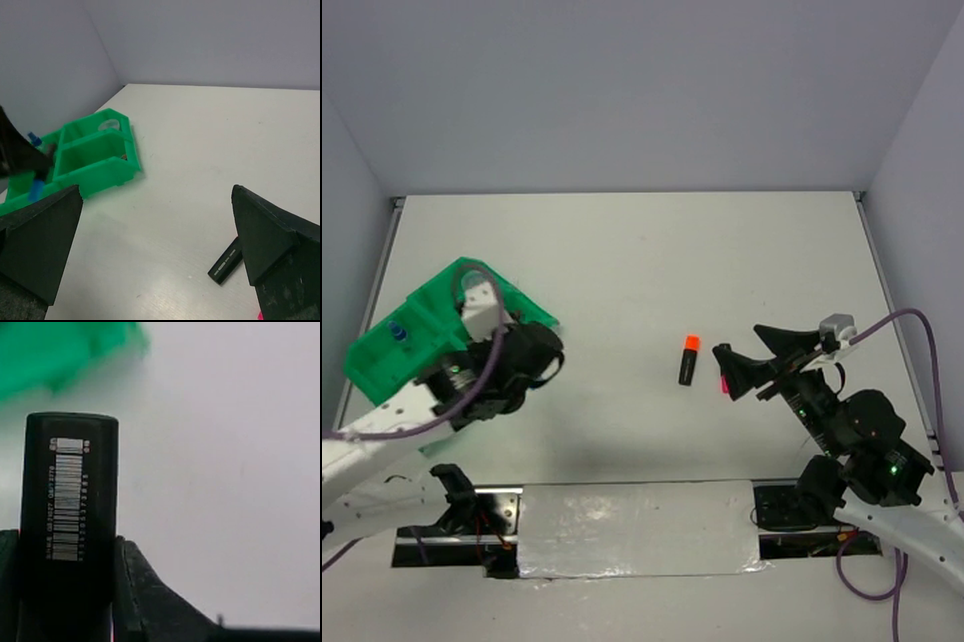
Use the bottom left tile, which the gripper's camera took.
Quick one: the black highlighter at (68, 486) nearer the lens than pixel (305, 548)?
Yep
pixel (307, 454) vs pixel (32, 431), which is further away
Pixel (307, 454)
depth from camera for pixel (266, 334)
37.0 centimeters
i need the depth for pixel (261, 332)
36.9 centimeters
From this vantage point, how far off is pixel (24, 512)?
13.6 centimeters
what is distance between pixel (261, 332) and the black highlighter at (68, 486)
27.3 centimeters
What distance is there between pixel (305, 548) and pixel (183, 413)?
12.5 centimeters
